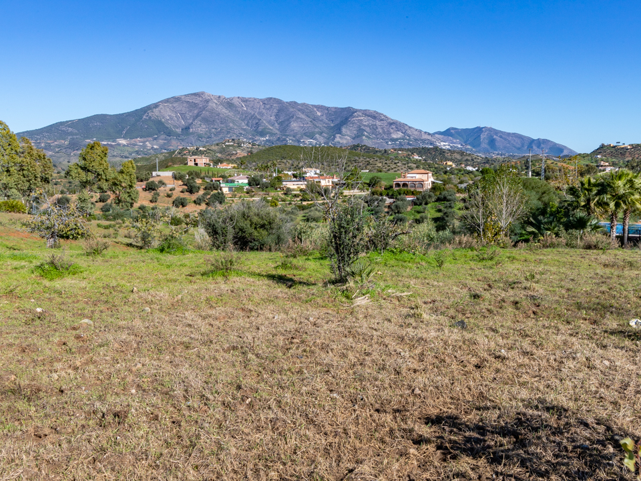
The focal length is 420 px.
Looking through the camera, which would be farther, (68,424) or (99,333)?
(99,333)

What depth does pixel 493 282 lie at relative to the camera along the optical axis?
343 inches

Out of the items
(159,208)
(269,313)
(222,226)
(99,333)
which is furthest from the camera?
(159,208)

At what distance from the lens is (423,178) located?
201ft

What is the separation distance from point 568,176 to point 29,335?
40979mm

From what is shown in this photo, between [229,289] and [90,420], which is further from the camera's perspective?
[229,289]

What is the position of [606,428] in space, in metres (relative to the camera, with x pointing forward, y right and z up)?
(3.24, 2.21, -1.45)

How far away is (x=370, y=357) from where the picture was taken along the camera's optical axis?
4.75 m

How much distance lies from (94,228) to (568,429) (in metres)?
25.2

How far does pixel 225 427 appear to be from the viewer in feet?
11.3

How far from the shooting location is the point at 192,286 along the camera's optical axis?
8336 mm

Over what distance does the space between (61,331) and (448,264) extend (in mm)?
8652

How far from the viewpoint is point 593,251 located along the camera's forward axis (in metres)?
12.7

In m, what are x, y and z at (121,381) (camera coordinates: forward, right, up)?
(4.22, -2.00, -1.42)

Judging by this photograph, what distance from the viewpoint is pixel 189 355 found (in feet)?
16.0

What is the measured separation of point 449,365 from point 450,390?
1.92ft

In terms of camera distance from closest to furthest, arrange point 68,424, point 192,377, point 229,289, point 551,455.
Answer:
point 551,455 < point 68,424 < point 192,377 < point 229,289

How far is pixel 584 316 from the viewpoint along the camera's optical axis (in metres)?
6.18

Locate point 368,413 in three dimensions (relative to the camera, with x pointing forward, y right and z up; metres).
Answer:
(3.62, 0.41, -1.49)

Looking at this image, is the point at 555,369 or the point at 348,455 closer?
the point at 348,455

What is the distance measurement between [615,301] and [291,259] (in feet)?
23.1

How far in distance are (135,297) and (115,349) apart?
247 cm

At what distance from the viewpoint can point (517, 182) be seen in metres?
21.0
